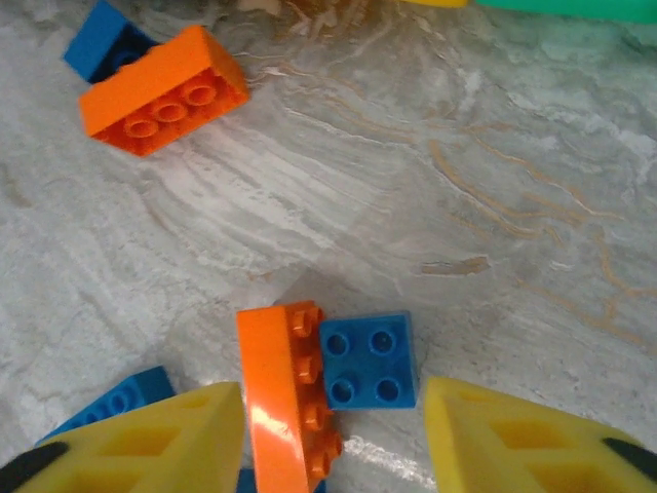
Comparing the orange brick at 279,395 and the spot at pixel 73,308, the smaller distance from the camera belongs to the orange brick at 279,395.
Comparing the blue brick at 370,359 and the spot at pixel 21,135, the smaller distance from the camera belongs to the blue brick at 370,359.
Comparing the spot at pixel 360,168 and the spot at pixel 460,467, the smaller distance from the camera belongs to the spot at pixel 460,467.
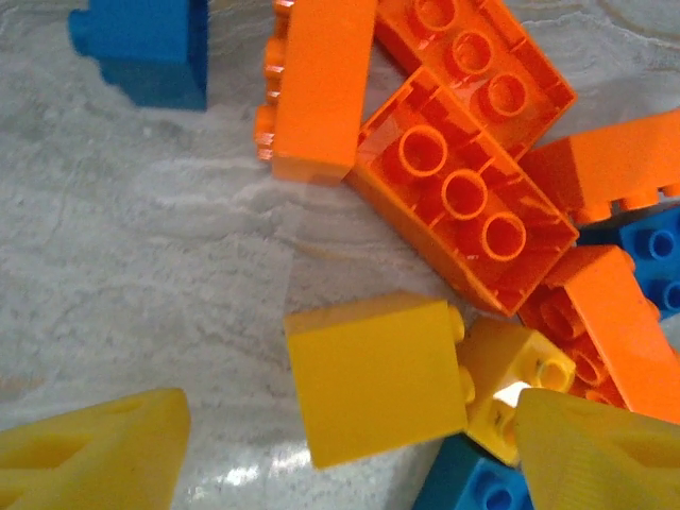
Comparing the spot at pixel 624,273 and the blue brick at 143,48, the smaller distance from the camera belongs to the blue brick at 143,48.
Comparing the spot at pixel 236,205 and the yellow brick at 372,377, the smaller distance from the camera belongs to the yellow brick at 372,377.
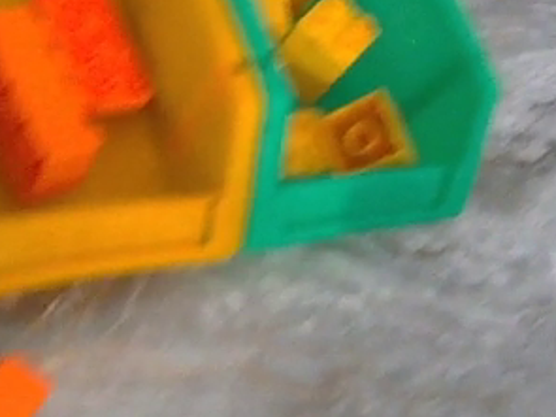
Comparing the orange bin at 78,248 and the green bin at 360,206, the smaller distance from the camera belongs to the orange bin.
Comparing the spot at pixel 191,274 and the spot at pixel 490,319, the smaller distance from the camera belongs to the spot at pixel 191,274.
